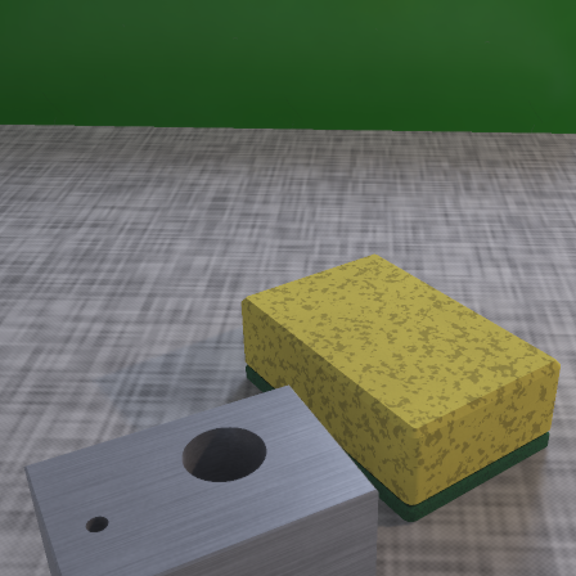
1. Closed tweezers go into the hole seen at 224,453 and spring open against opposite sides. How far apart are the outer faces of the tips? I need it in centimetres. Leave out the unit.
2
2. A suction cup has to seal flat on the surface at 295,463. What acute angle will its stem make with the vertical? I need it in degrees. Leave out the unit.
0
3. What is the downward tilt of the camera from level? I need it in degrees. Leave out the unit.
29
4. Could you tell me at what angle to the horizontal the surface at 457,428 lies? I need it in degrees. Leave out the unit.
90
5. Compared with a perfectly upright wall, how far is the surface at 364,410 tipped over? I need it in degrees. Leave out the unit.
1
